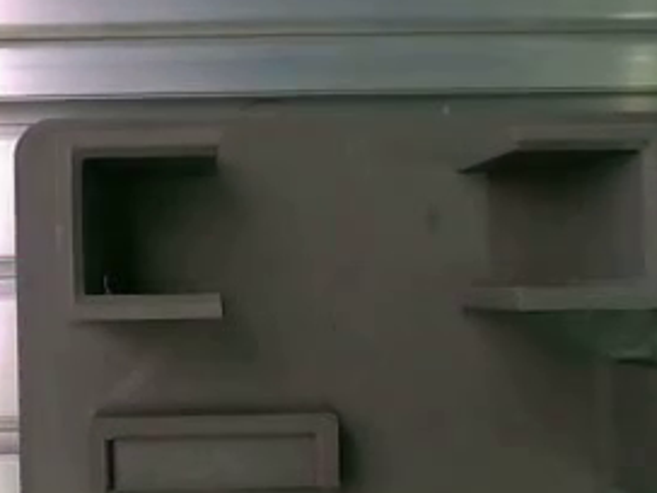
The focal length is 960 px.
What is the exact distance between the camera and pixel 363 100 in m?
0.247

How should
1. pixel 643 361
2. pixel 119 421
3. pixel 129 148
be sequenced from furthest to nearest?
1. pixel 643 361
2. pixel 119 421
3. pixel 129 148

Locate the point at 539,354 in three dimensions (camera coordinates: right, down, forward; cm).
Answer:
(5.1, 2.7, 24.5)

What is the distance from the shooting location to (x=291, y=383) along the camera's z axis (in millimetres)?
234

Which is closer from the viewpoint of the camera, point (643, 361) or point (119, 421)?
point (119, 421)

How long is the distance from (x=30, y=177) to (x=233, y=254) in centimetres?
5.3

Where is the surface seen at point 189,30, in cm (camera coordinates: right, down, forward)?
(-3.5, -5.5, 24.0)

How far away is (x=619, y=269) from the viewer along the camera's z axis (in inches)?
8.62

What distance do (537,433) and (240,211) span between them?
0.091 metres

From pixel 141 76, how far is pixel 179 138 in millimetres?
48

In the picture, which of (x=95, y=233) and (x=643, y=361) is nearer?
(x=95, y=233)

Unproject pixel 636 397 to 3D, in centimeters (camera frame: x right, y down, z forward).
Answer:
(7.0, 3.5, 23.4)

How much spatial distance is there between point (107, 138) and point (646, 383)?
0.133 m

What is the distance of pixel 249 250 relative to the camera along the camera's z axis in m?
0.234

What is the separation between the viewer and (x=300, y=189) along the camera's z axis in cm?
23.6

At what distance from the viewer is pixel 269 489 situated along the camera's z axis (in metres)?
0.232

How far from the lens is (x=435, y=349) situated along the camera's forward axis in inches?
9.46

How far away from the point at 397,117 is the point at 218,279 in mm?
59

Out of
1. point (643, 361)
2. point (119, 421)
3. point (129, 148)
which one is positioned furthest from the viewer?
point (643, 361)

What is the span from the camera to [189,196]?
23.2cm

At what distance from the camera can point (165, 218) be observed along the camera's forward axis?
0.756ft

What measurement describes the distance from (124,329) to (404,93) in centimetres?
9.2
